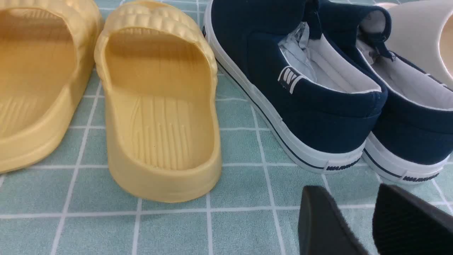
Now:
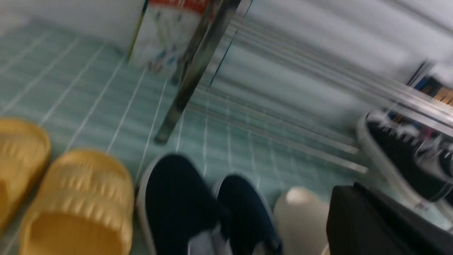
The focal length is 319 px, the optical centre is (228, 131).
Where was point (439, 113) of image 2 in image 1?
out of view
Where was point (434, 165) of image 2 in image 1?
out of view
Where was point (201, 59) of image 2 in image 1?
out of view
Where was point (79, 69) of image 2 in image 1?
out of view
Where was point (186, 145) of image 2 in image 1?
out of view
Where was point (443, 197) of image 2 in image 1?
out of view
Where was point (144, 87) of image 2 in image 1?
out of view
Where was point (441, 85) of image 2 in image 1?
out of view
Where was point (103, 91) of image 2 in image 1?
out of view
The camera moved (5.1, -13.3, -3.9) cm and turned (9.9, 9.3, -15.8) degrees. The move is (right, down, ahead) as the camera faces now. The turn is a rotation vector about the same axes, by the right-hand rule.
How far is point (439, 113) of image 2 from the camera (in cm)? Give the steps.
Same point in image 1: out of view, so can't triangulate
Estimated depth: about 61.2 cm
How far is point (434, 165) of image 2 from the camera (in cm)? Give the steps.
Same point in image 1: out of view, so can't triangulate
Estimated depth: about 55.4 cm
